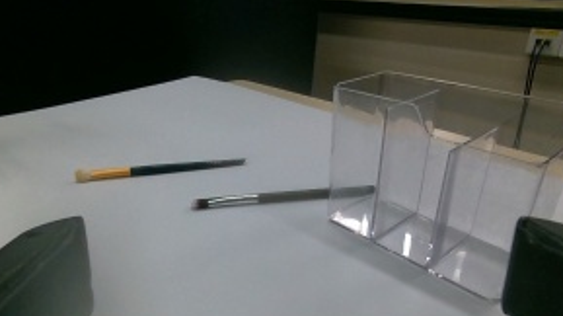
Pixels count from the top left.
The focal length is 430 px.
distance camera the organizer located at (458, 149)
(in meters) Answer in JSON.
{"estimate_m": 0.212}
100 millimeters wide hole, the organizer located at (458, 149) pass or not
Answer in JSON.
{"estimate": false}
